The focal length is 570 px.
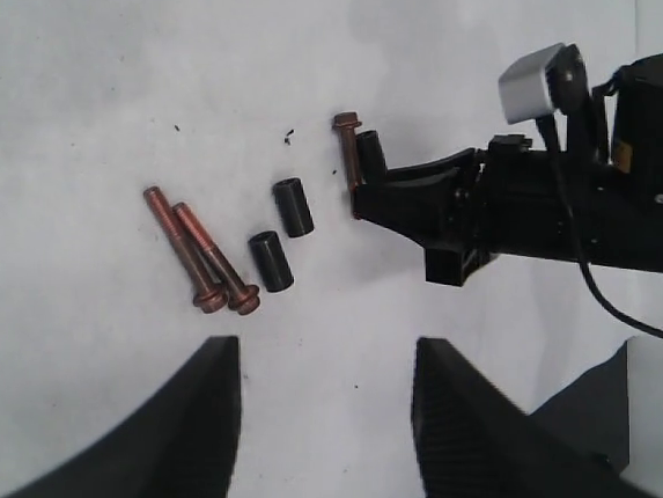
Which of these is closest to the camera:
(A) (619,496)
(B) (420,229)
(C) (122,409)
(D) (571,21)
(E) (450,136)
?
(A) (619,496)

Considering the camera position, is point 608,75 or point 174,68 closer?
point 174,68

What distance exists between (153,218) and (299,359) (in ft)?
0.442

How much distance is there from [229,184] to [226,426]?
9.12 inches

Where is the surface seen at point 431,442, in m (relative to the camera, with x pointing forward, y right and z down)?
(0.106, 0.018, 0.035)

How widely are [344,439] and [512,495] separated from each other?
0.348 meters

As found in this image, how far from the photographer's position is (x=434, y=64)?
440 millimetres

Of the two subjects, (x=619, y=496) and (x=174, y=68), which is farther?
(x=174, y=68)

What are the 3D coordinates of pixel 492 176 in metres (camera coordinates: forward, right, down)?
(0.291, 0.082, -0.037)

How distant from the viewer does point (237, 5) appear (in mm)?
315

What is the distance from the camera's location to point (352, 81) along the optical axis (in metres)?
0.380

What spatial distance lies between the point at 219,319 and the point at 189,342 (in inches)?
0.84

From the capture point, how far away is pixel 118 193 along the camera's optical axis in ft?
0.916

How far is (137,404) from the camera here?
295 mm

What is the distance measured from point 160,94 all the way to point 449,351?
0.232 metres

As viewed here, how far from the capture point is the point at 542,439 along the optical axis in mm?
81

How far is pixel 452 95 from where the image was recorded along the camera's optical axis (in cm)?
45.9

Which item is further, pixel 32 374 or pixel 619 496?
pixel 32 374

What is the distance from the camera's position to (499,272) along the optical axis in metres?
0.525

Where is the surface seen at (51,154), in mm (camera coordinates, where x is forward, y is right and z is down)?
(257, -126, -43)

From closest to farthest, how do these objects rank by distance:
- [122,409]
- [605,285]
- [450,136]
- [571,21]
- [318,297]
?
[122,409], [318,297], [450,136], [571,21], [605,285]

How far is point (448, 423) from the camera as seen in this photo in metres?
0.095

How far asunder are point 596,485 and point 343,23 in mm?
349
